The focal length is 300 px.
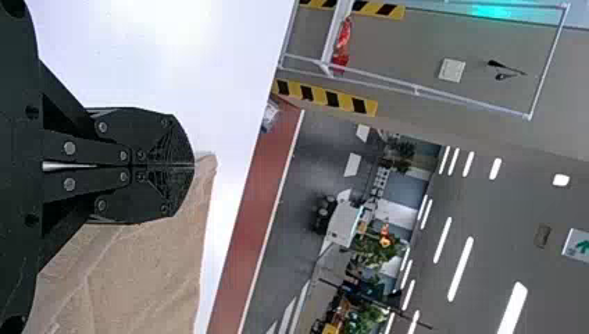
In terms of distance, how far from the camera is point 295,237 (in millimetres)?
4298

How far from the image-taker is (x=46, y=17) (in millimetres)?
212

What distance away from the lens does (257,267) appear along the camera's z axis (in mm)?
3221

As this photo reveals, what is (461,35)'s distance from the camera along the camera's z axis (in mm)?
1774

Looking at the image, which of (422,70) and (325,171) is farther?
(325,171)

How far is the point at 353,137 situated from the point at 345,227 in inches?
85.40

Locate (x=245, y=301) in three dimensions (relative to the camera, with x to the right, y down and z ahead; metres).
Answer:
(-0.522, 1.430, 3.165)

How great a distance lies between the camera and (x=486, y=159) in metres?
6.293

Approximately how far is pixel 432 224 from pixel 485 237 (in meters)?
5.162

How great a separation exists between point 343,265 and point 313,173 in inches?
211.73

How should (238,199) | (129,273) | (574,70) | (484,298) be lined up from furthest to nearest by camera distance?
(484,298), (574,70), (238,199), (129,273)

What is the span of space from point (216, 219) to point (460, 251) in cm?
671.2

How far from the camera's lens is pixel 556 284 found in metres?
2.765

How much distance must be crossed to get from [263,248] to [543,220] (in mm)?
3128

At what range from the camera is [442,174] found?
10861 millimetres

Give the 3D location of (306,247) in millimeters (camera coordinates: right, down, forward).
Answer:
(198, 1383, 5128)

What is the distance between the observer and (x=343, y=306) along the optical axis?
479.31 inches

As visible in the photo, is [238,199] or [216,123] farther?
[238,199]

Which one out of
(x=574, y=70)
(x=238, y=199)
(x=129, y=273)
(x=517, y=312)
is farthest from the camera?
(x=517, y=312)

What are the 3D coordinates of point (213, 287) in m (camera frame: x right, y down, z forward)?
(-0.148, 0.221, 0.544)

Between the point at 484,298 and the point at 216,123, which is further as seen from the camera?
the point at 484,298

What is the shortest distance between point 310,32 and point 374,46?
1.493 feet

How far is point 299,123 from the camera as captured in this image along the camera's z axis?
10.135ft
